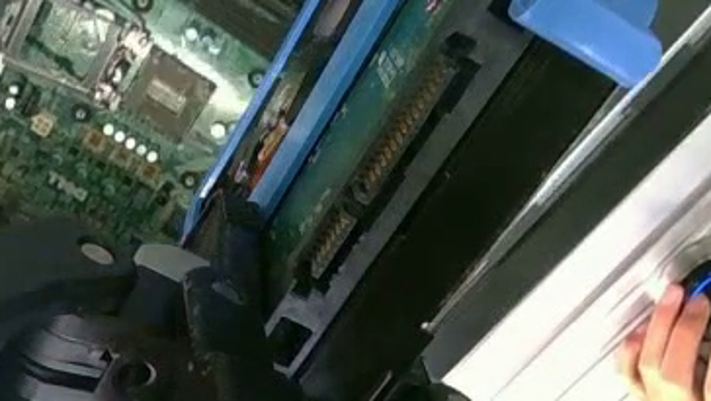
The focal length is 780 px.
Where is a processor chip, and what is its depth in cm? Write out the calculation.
Position in the image: (170, 92)
Opposite edges: (137, 75), (198, 115)
Size in the image = √((198 - 137)² + (115 - 75)²) = 73 px
True size ≈ 4.0 cm
Distance = focal length · true size / size in the image = 780 · 4.0 / 73 = 42.7 cm
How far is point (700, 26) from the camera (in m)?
0.273
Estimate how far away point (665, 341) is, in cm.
49.4
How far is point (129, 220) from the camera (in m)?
0.490
